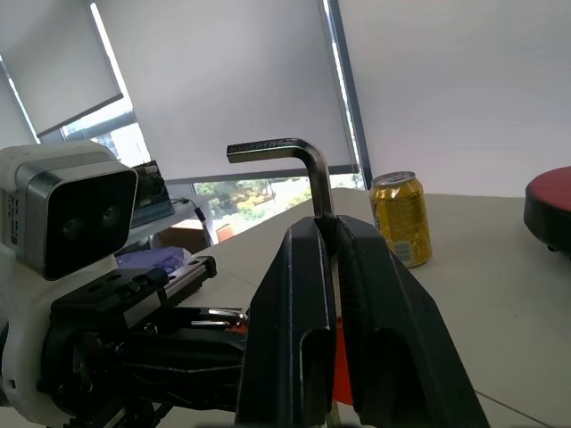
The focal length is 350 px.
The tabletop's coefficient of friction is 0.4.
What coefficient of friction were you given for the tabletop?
The tabletop's coefficient of friction is 0.4.

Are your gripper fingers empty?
No, they're holding something

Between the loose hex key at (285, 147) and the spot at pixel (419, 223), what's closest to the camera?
The loose hex key at (285, 147), it seems.

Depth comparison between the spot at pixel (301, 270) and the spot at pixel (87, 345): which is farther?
I think the spot at pixel (87, 345).

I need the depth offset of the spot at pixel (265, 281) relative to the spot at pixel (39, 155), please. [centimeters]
Depth difference is -4.2 cm.

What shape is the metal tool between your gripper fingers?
L-shaped, with a rounded bend

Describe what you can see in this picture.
Dark gripper fingers hold a bent metal hex key above a pale table with a gold can and a red-and-black round object, while another robot arm with a camera stands at the left in front of windows with blinds.

